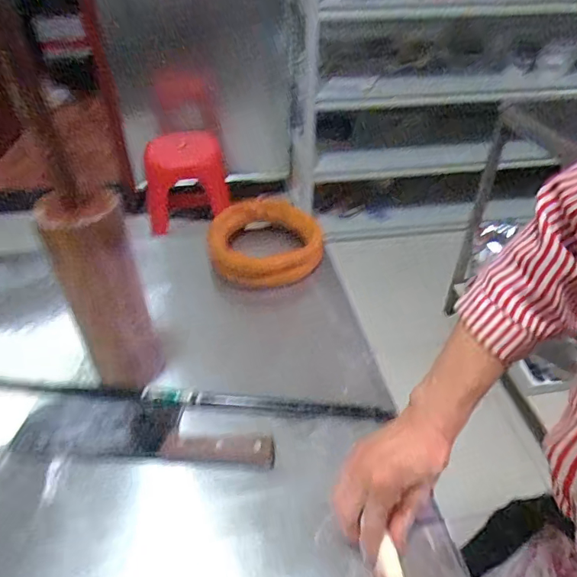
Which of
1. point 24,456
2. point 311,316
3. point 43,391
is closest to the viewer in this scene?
point 24,456

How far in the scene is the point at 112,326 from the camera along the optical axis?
0.50 meters

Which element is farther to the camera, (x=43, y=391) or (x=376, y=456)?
(x=43, y=391)

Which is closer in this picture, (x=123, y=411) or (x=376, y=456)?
(x=376, y=456)

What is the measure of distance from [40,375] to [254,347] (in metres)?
0.27

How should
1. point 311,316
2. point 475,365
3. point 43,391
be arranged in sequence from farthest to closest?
point 311,316 → point 43,391 → point 475,365

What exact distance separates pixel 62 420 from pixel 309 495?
295 millimetres

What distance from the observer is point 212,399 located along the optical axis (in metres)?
0.55

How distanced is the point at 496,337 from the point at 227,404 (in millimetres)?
306

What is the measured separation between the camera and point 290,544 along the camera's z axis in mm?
443

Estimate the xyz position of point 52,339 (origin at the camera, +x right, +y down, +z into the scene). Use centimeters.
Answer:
(-32.2, 6.9, 63.7)

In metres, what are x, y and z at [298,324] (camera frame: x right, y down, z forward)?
(0.014, 0.054, 0.699)

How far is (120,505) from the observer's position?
469 mm

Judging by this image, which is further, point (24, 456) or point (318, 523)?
point (24, 456)

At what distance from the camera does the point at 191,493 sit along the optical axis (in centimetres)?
46.8

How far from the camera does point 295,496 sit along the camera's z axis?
18.24 inches

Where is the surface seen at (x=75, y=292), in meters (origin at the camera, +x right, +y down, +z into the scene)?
(-0.210, 0.004, 0.460)

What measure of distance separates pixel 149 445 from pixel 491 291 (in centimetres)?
38.3

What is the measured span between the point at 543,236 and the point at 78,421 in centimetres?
51.2

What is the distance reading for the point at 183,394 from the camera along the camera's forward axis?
54.8 centimetres

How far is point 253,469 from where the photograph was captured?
49.2 centimetres

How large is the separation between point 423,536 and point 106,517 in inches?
12.12

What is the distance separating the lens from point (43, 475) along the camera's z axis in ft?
1.61
